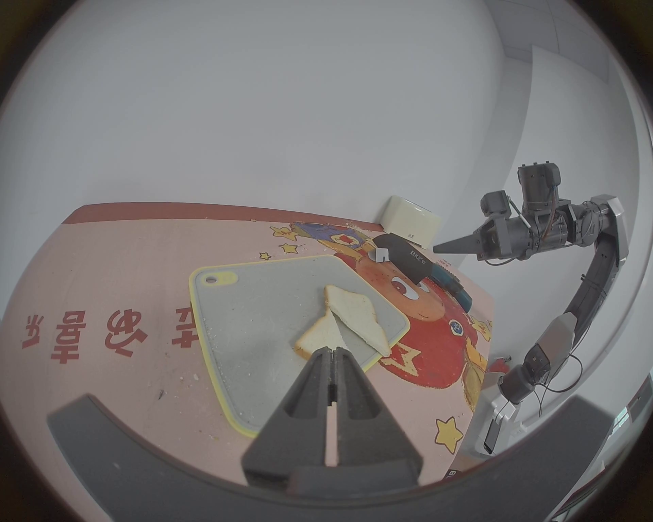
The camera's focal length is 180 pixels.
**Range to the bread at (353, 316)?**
About 21.2 cm.

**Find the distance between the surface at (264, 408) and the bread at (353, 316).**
About 14.0 cm.

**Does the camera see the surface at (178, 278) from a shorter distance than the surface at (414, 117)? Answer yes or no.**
Yes.

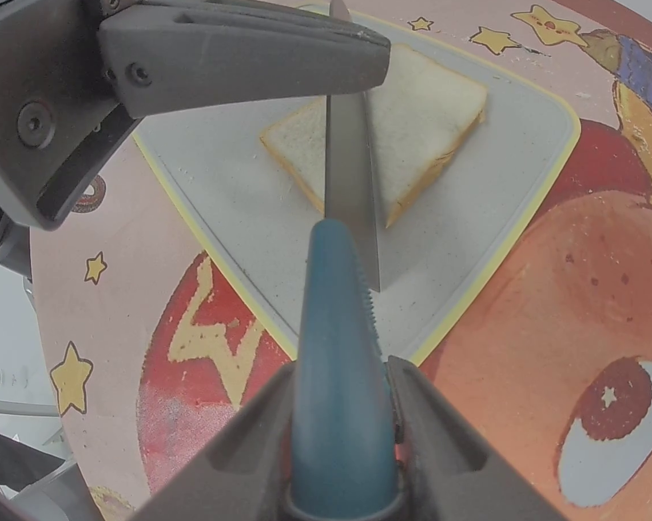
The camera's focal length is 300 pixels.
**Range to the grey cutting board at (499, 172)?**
About 12.4 cm.

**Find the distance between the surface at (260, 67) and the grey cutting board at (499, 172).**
About 11.8 cm.

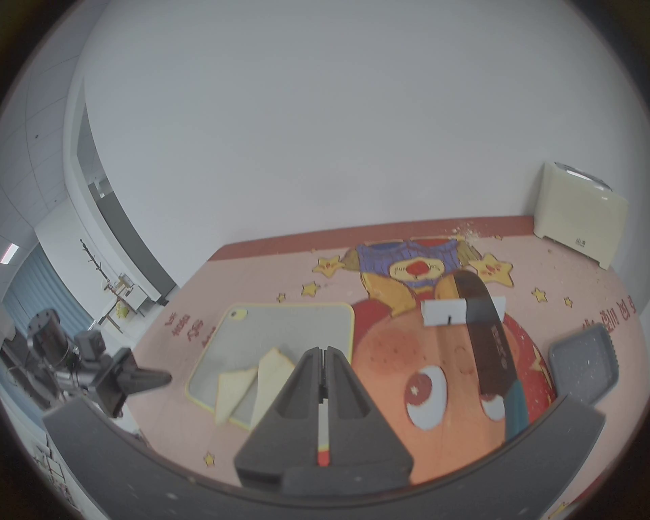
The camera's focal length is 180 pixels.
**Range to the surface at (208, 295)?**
About 40.2 cm.

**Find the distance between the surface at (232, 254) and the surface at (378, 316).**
About 51.2 cm.

